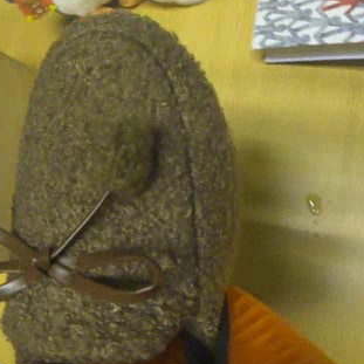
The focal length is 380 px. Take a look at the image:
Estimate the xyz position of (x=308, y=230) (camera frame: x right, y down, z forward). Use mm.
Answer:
(111, 52, 327)

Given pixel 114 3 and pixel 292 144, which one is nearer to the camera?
pixel 292 144

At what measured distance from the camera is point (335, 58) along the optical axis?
0.305 metres

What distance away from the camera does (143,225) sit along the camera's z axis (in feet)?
0.369

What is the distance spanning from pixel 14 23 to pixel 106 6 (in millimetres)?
194

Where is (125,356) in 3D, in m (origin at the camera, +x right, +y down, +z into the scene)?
(-0.016, 0.057, 0.098)

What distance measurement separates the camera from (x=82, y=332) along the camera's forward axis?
103mm

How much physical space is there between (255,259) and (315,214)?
0.231 feet

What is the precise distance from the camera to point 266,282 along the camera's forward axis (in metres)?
0.333

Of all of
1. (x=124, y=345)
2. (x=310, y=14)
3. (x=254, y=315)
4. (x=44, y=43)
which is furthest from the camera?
(x=44, y=43)

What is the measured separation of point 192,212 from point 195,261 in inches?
0.66

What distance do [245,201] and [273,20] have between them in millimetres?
194

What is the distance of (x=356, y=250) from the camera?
31.1cm

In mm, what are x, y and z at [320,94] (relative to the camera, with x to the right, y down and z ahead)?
(130, -93, 336)

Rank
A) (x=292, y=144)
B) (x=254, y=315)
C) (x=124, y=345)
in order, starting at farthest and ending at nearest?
(x=292, y=144) → (x=254, y=315) → (x=124, y=345)

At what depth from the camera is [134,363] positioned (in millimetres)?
98

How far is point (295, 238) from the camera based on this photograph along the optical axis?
330mm

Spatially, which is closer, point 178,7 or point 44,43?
point 178,7

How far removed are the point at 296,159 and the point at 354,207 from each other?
0.073 metres

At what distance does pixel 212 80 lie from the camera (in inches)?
14.66

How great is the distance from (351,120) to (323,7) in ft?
0.396

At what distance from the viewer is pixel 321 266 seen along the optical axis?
12.59 inches
